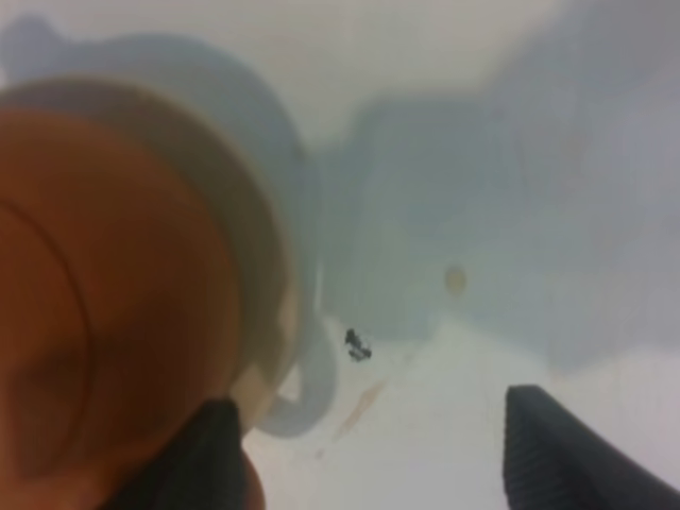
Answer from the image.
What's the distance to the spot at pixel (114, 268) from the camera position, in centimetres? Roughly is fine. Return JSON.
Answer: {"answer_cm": 11}
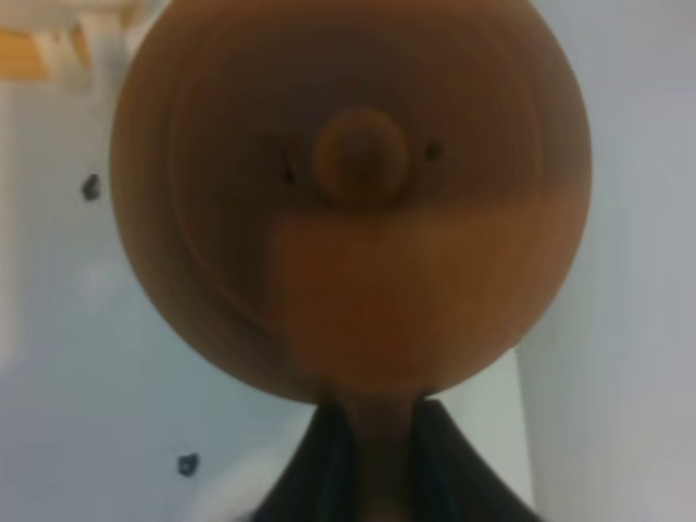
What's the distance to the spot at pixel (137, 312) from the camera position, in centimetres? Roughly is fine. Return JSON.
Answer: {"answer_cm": 19}
